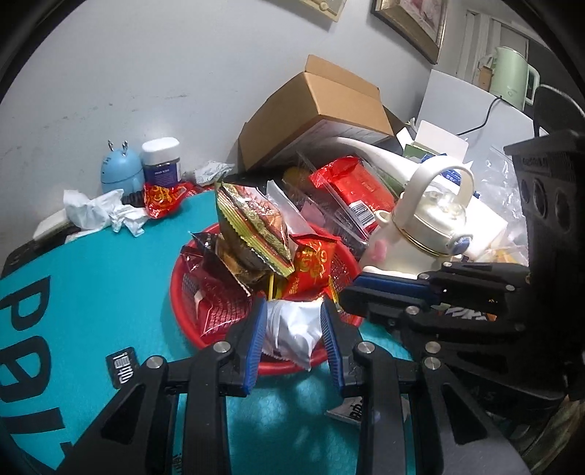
Assess if the red-and-gold packet at column 311, row 267 is at a larger distance from the camera than the red basket at column 183, row 311. Write 1 for yes and 0 for no.

1

Assess if the white snack packet at column 293, row 333 is at a larger distance from the camera than the cardboard box at column 314, row 106. Write 1 for yes and 0 for no.

0

Assess if pixel column 306, row 99 is at a larger distance from the camera than the jar at column 161, row 161. Write 1 for yes and 0 for no.

0

Assess if the blue gadget at column 121, row 172 is at a larger distance from the camera than the gold-edged packet at column 252, row 223. Write 1 for yes and 0 for no.

1

Assess if pixel column 242, row 227 is at a larger distance from the camera than pixel column 156, row 267. Write 1 for yes and 0 for no.

0

Assess if pixel column 195, row 171 is at a larger distance from the camera than pixel column 185, row 248. Write 1 for yes and 0 for no.

1

